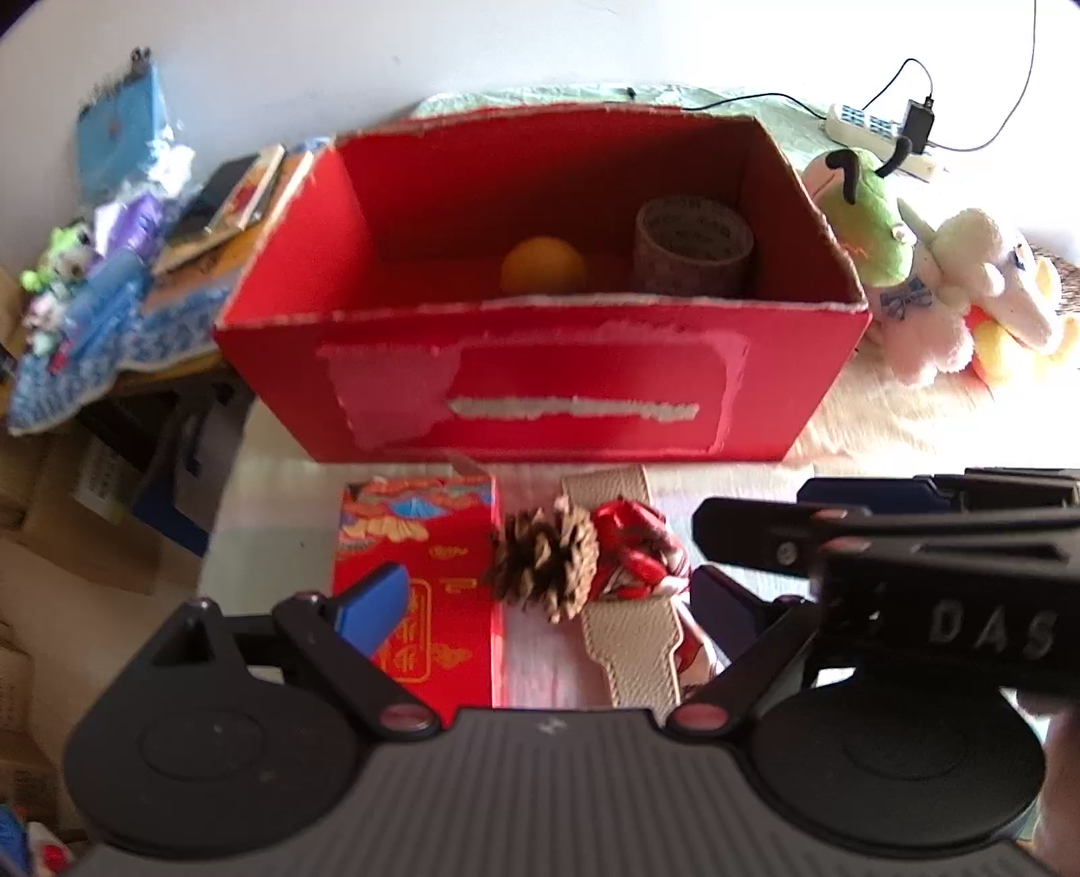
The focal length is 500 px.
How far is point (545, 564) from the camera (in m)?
0.199
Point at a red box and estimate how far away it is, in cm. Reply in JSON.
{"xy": [369, 324], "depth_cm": 18.5}
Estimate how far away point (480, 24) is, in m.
0.488
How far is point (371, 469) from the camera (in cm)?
29.5
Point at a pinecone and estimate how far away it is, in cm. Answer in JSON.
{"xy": [545, 552], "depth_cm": 19.8}
